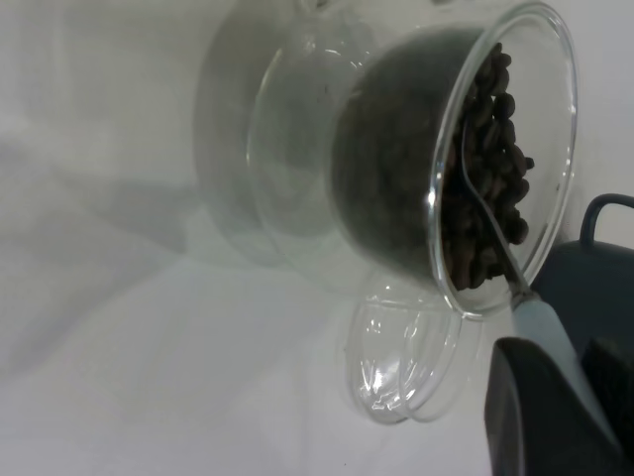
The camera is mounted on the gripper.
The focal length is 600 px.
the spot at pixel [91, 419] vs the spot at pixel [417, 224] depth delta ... 1.2 inches
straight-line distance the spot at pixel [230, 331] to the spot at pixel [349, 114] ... 3.7 inches
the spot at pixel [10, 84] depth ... 5.8 inches
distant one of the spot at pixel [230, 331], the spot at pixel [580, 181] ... the spot at pixel [580, 181]
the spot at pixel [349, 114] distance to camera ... 6.6 inches
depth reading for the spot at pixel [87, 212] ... 6.6 inches
